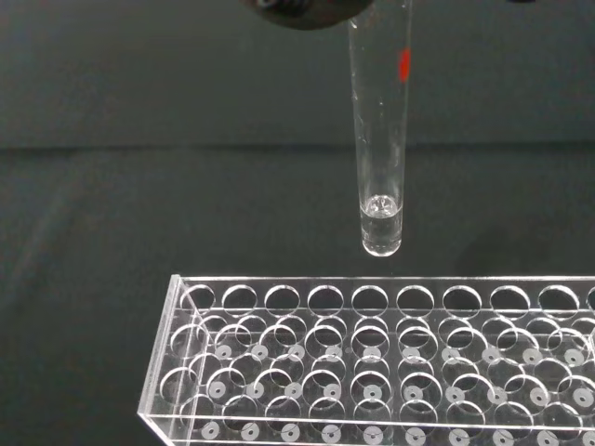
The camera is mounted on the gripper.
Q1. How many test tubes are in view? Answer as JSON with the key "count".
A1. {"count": 1}

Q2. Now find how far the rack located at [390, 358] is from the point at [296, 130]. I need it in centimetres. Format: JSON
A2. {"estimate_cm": 23.0}

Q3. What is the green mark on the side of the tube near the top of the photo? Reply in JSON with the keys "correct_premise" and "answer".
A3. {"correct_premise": false, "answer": "The mark on the tube is red, not green."}

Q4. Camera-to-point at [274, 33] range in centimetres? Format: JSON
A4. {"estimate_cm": 59.6}

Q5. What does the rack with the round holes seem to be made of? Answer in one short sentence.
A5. It seems to be made of clear plastic, such as acrylic.

